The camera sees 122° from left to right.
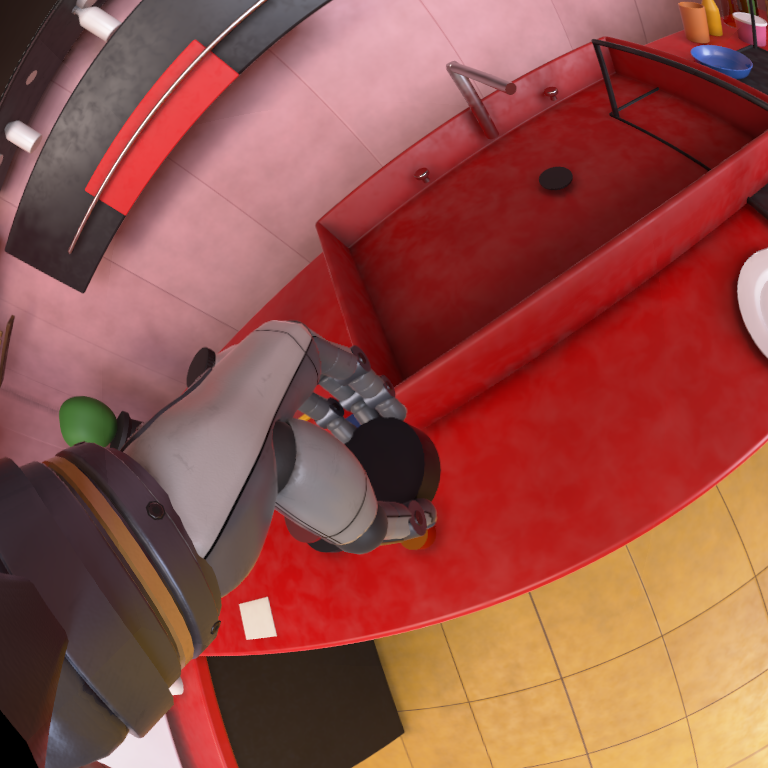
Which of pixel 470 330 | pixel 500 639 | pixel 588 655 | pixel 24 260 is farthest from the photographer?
pixel 500 639

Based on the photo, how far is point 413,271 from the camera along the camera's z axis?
2.321ft

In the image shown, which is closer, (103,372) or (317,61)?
(317,61)

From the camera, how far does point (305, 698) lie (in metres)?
0.921

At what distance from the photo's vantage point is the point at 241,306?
60.50 inches

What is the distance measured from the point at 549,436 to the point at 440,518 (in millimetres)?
201

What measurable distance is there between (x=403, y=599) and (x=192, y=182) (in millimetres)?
1382

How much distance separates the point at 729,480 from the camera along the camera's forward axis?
31.97 inches

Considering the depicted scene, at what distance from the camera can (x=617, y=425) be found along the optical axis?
408 millimetres

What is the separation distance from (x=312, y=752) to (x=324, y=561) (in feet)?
3.212

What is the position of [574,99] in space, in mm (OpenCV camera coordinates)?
(479, -715, 612)

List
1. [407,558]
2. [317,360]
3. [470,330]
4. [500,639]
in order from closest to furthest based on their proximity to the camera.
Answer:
1. [317,360]
2. [407,558]
3. [470,330]
4. [500,639]

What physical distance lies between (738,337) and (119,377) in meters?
2.309

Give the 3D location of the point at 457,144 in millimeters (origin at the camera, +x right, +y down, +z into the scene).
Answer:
(173, -565, 706)

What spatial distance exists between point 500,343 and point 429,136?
0.559 m

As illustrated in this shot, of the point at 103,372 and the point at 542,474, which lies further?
the point at 103,372

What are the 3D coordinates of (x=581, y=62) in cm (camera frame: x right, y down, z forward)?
(49.3, -80.2, 54.0)

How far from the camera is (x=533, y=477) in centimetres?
45.5

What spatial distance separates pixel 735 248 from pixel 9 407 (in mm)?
2910

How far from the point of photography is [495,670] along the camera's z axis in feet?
3.424

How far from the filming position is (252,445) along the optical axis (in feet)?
0.272

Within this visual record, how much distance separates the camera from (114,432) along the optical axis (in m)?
1.096
